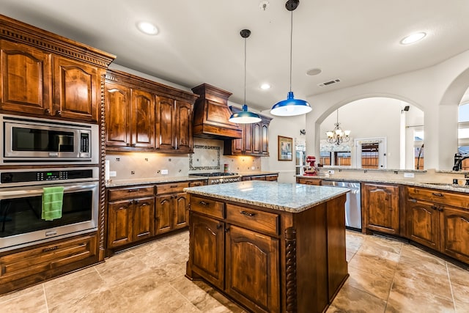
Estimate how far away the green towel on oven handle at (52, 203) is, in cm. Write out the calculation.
Opposite edges: (53, 186), (51, 220)
Actual size ≈ 34.3 cm
Size in the image = √((53 − 51)² + (220 − 186)²) = 34 px
Focal length ≈ 210 px
Distance from the camera = focal length × actual size ÷ size in the image = 210 × 34.3 ÷ 34 = 211.9 cm
